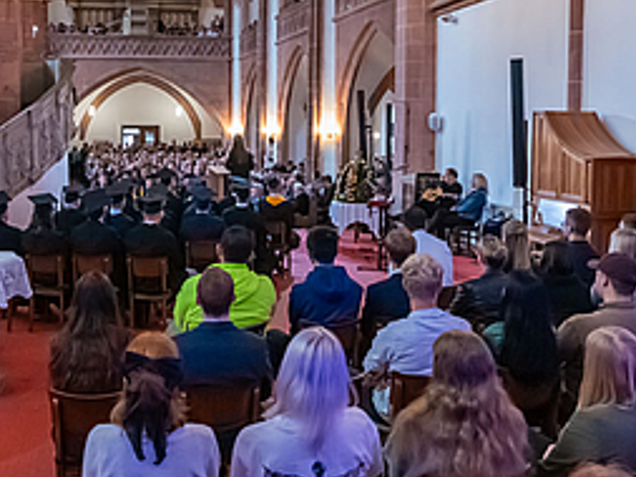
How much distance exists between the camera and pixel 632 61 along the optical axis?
32.8 feet

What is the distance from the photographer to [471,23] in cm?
1400

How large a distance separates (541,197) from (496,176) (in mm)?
2326

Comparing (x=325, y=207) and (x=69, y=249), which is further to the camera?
(x=325, y=207)

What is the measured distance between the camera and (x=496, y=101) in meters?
13.2

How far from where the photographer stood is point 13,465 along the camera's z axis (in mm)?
4673

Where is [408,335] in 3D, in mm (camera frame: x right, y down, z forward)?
(387, 426, 4079)

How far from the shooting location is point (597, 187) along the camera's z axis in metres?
9.81

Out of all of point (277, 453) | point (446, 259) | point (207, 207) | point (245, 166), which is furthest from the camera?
point (245, 166)

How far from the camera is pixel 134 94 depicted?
37803mm

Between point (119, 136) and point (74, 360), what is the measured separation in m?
35.5

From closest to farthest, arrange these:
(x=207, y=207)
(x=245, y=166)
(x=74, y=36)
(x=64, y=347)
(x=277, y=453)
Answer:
(x=277, y=453), (x=64, y=347), (x=207, y=207), (x=245, y=166), (x=74, y=36)

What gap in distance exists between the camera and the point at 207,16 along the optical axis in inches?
1378

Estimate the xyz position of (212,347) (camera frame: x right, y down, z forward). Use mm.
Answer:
(-454, 459, 3780)

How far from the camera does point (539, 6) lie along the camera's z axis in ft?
39.0

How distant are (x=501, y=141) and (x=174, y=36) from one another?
65.2ft

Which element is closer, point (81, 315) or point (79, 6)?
point (81, 315)

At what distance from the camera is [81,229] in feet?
24.6

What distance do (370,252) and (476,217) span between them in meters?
1.67

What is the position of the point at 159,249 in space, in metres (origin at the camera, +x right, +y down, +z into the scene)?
(-1.37, 0.09, 7.61)

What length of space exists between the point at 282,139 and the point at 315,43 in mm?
4055

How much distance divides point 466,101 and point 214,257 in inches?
280

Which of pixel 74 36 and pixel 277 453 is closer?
pixel 277 453
